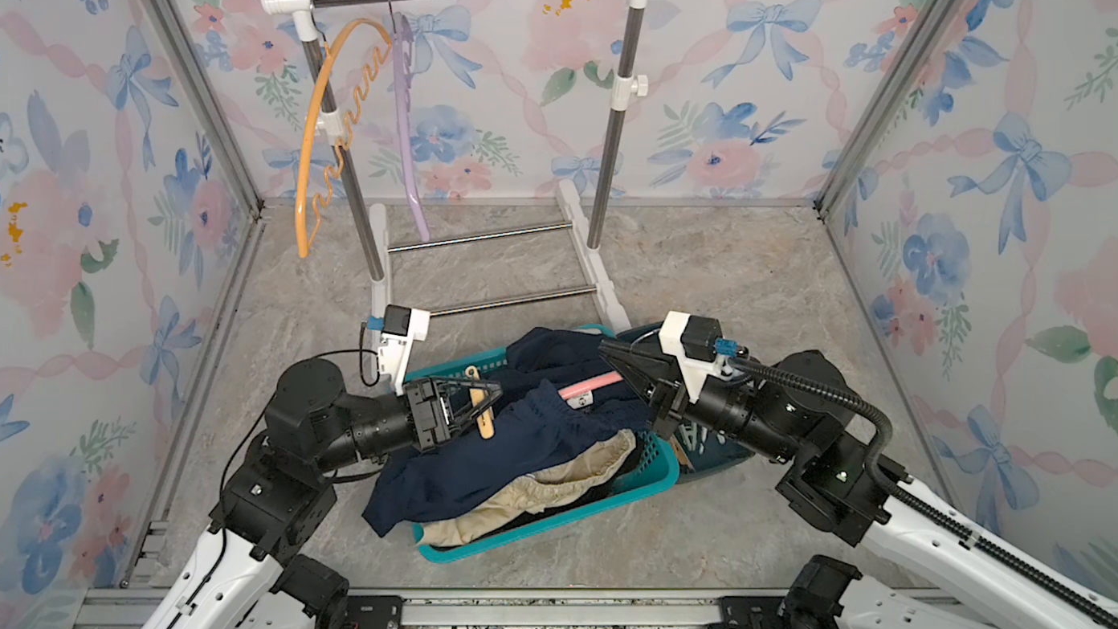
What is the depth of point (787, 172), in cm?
121.7
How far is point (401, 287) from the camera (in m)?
1.10
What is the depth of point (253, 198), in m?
1.24
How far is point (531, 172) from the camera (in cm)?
121.9
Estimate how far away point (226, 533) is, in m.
0.50
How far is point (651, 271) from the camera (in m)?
1.13
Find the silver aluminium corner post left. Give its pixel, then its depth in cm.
(189, 47), 97.8 cm
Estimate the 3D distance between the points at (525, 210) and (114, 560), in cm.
87.8
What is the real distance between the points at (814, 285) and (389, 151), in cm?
84.3
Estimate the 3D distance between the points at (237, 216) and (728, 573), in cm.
108.6
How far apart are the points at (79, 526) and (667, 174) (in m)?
1.12
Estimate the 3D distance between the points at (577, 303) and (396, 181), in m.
0.46
